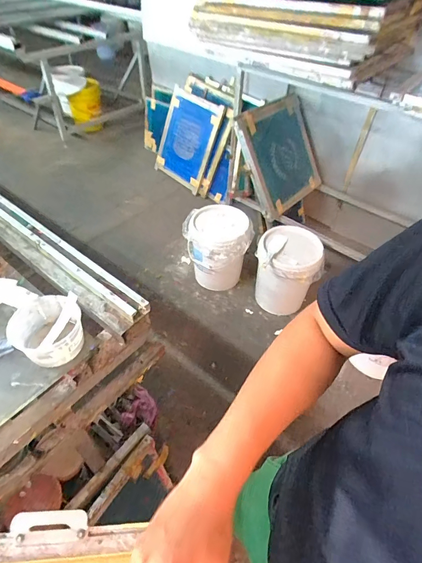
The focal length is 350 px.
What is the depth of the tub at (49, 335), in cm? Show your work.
Opposite edges: (5, 330), (83, 330)
Real size ≈ 15.2 cm
Size in the image = 83 − 5 = 78 px
Distance from the camera = focal length × real size / size in the image = 350 × 15.2 / 78 = 68.2 cm
